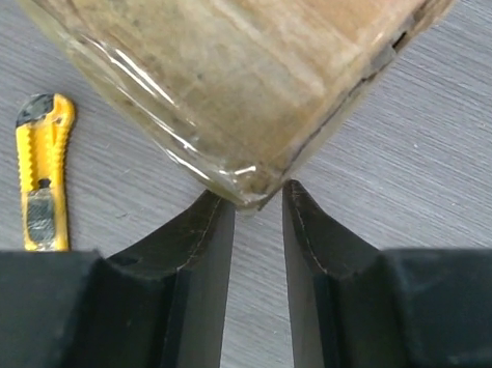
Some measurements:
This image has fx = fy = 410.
The yellow utility knife lies to the gripper's left.
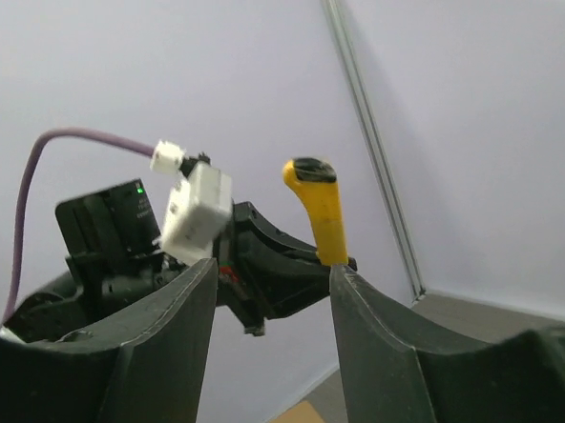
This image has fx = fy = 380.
The yellow utility knife lies to the gripper's right.
